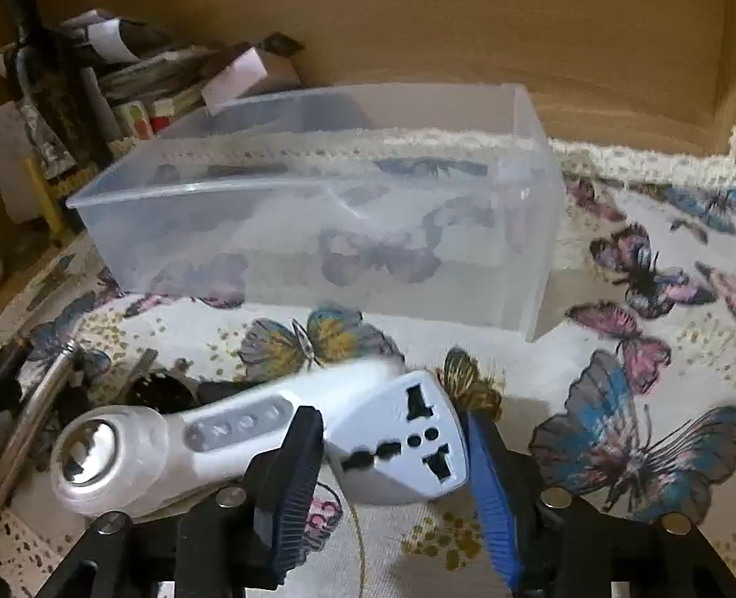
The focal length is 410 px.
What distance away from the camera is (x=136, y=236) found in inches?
7.87

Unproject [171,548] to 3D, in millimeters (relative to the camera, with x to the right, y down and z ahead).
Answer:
(-39, 48, 63)

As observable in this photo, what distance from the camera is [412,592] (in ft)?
0.34

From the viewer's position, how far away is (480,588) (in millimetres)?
102

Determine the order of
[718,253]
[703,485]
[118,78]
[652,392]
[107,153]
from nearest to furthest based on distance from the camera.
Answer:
[703,485]
[652,392]
[718,253]
[118,78]
[107,153]

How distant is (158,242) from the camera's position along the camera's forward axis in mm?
200

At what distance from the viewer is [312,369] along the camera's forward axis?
0.585 feet

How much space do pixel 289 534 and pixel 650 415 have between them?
0.479 feet

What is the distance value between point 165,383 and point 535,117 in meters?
0.21

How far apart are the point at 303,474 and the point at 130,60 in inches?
16.32

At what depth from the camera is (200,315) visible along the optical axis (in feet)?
0.70

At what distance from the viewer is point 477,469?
9.3cm

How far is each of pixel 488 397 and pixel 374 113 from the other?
232mm

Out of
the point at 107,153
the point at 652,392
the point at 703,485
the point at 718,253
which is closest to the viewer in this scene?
the point at 703,485

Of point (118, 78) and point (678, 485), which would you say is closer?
point (678, 485)

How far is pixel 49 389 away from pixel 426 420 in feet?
0.58

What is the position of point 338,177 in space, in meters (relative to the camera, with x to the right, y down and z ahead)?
(-0.011, -0.046, 0.151)

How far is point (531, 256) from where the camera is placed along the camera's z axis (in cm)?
14.9

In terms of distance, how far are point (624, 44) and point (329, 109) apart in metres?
0.28

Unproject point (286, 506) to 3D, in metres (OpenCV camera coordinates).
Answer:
(-0.017, 0.041, 0.073)

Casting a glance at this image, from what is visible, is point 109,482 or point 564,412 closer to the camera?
point 109,482

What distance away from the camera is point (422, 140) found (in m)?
0.33

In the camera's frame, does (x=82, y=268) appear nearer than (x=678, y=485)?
No
